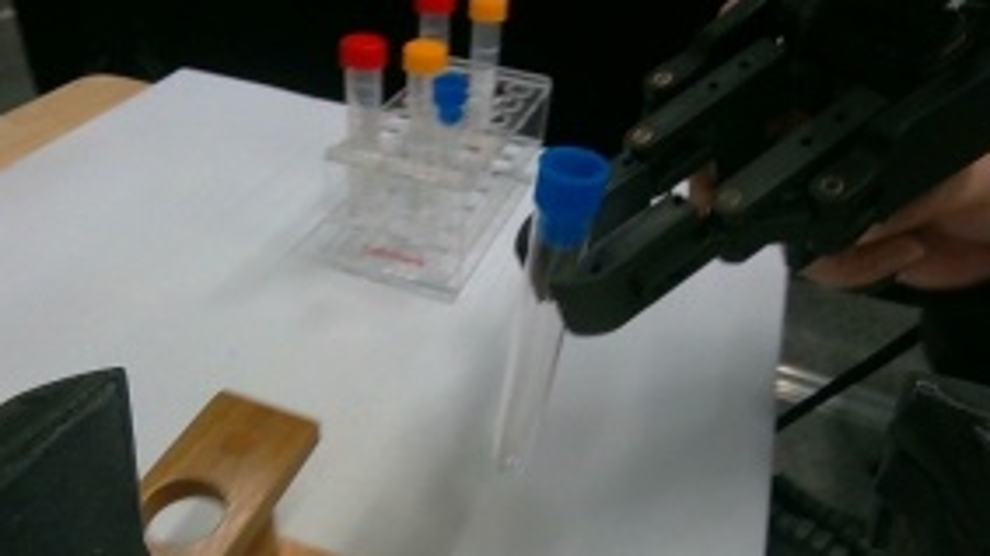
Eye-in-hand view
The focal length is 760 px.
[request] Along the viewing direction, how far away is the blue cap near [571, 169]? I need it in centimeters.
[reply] Approximately 18.3 centimeters.
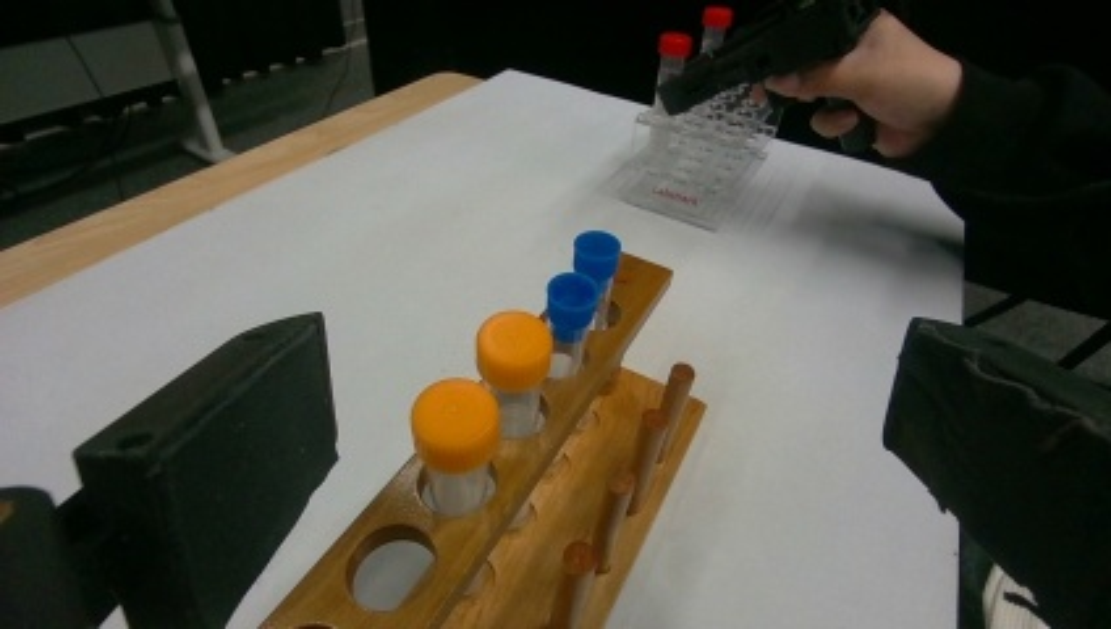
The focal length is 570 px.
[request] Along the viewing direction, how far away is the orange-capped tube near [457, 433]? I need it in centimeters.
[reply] Approximately 13.0 centimeters.
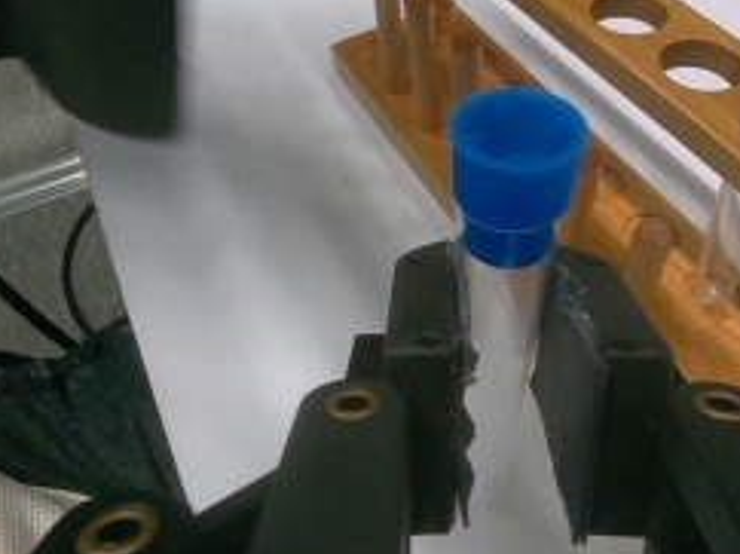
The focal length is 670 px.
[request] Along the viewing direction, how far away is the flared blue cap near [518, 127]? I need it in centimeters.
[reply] Approximately 6.7 centimeters.
